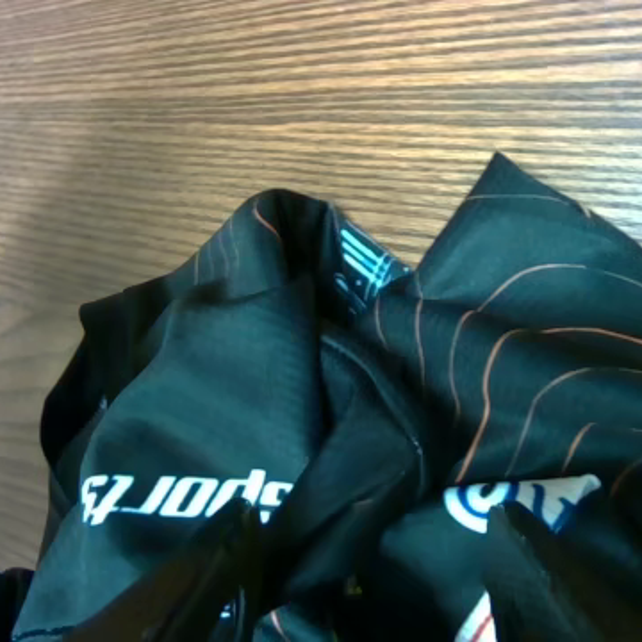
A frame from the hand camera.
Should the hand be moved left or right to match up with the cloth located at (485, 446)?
right
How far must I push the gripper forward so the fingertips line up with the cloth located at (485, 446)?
3.0 cm
